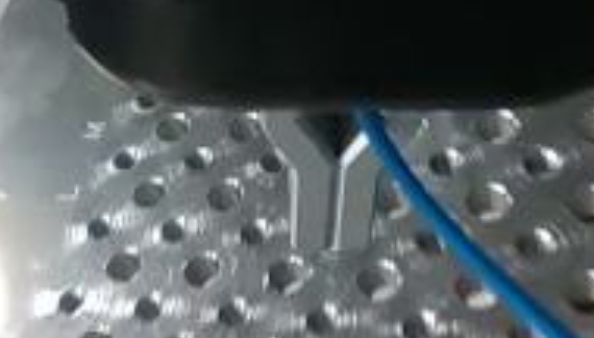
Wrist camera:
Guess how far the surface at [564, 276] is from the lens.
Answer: 18.5 cm
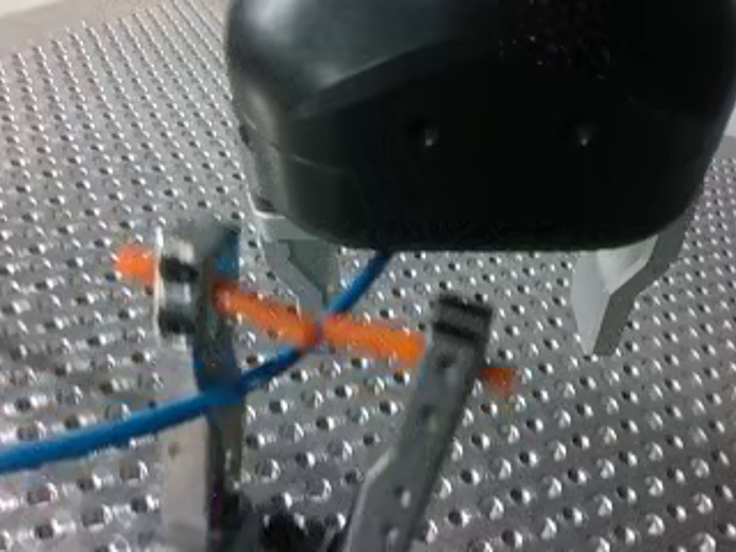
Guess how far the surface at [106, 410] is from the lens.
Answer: 26.3 cm
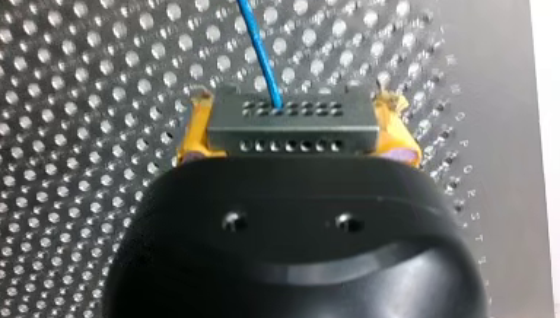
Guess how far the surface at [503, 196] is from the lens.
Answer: 31.9 cm
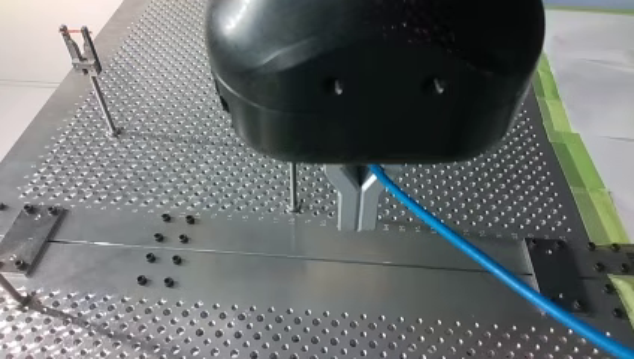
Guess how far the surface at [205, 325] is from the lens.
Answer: 47.9 cm
